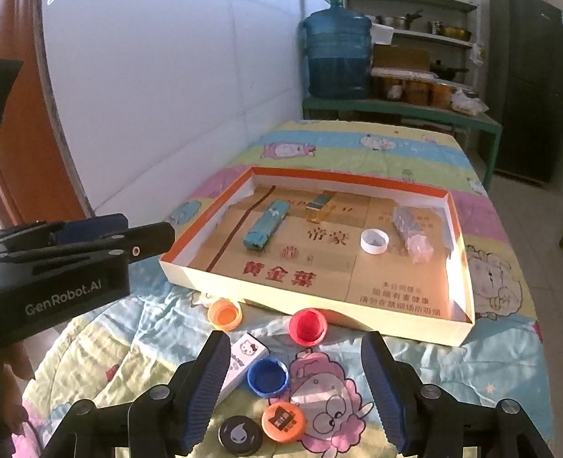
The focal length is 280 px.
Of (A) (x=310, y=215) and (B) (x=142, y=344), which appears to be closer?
(B) (x=142, y=344)

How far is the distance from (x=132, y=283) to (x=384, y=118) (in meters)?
1.49

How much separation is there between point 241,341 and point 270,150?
17.94 inches

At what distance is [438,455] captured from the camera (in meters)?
0.04

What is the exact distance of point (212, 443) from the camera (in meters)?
0.15

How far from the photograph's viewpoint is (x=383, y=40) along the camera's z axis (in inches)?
43.42

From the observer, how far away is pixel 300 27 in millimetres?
901

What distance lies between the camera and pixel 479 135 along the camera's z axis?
5.915 feet

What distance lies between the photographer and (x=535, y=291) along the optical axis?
77.5 cm

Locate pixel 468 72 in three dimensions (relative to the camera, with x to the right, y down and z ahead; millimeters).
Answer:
(1329, -1211, 1510)

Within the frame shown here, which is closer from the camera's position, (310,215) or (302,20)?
(310,215)

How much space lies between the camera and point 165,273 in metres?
0.28

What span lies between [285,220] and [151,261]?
0.17m

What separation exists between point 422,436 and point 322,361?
153 mm

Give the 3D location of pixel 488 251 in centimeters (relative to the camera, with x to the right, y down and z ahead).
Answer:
(25.3, 2.0, 27.8)

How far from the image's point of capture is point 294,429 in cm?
14.8

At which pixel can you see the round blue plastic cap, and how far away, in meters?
(268, 376), 0.191 meters

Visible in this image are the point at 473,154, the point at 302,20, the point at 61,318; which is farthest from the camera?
the point at 473,154
